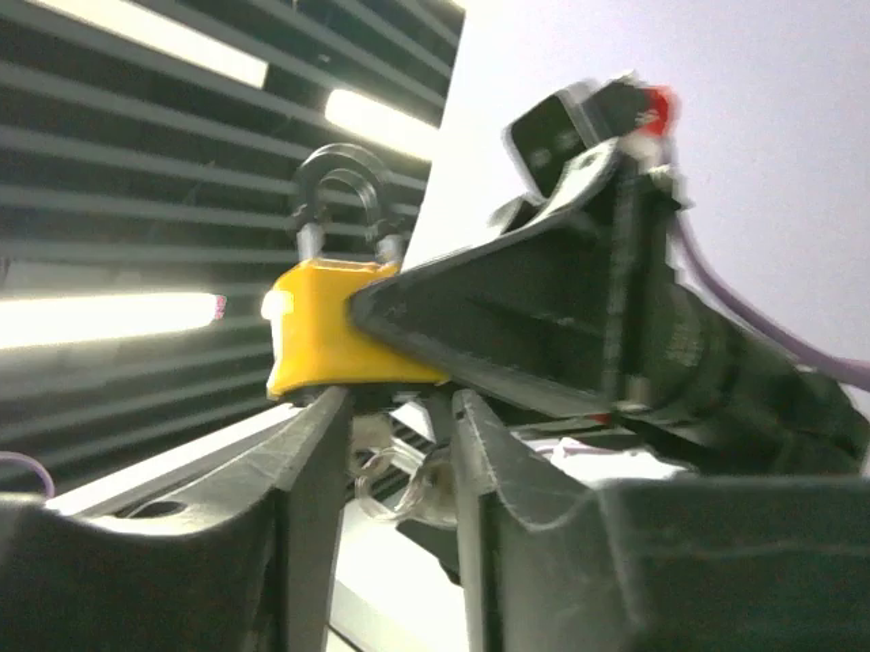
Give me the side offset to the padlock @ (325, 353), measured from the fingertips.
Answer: 2.0cm to the left
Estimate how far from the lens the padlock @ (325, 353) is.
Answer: Around 15.2cm
